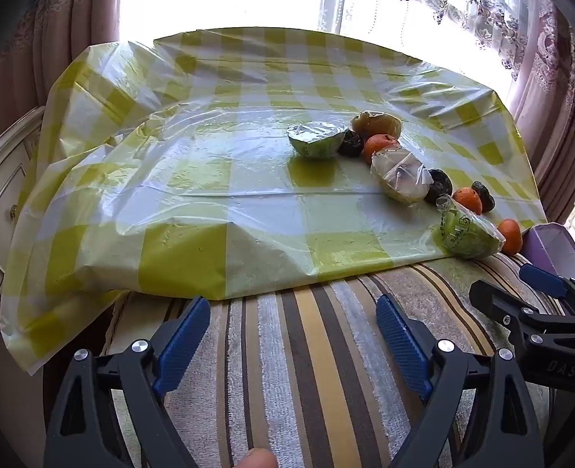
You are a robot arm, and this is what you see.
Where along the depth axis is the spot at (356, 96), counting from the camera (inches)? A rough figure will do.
18 in
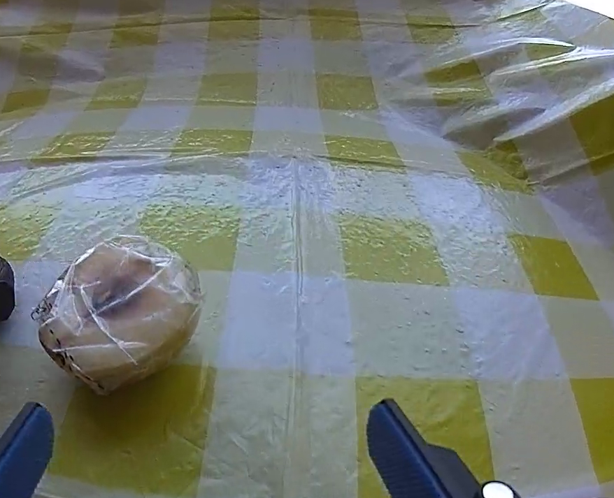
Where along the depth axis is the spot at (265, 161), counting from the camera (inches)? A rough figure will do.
12 in
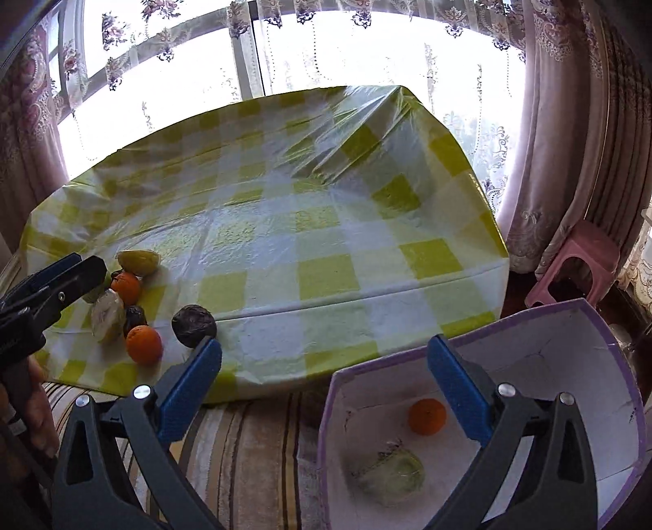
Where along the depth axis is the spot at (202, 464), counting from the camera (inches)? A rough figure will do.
5 in
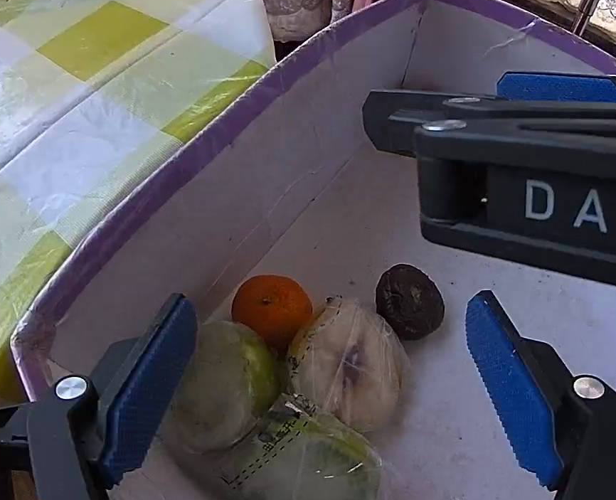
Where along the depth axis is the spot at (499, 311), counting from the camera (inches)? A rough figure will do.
4 in
